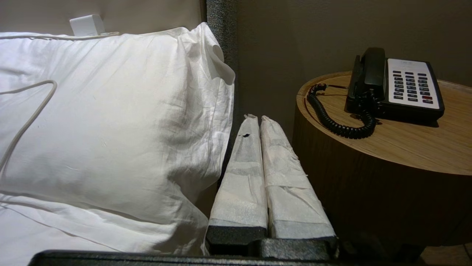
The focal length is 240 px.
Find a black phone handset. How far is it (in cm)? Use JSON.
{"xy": [374, 99], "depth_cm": 42.3}
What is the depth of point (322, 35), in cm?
70.6
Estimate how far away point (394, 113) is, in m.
0.424
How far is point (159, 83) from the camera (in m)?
0.373
